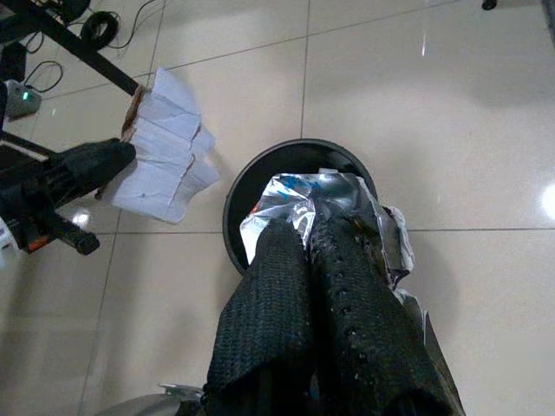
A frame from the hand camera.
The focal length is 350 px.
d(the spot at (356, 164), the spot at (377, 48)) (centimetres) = 46.5
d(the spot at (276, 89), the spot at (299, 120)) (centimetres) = 12.3
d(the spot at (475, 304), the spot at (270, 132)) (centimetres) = 58.5
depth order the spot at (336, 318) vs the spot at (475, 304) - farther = spot at (475, 304)
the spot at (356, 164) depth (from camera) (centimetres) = 53.3
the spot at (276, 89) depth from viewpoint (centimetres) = 92.4
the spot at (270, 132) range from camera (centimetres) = 89.3
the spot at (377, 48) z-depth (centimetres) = 84.9
